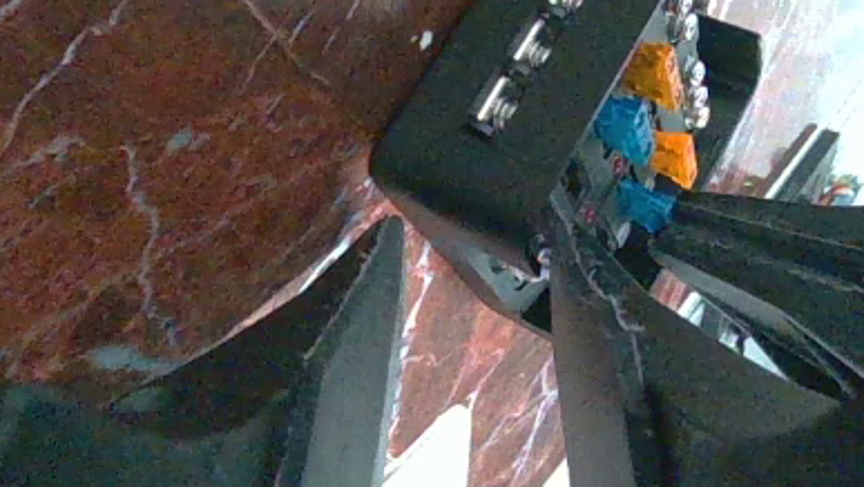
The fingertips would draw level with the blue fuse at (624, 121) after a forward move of 2.2 centimeters.
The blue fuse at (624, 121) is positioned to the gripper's right.
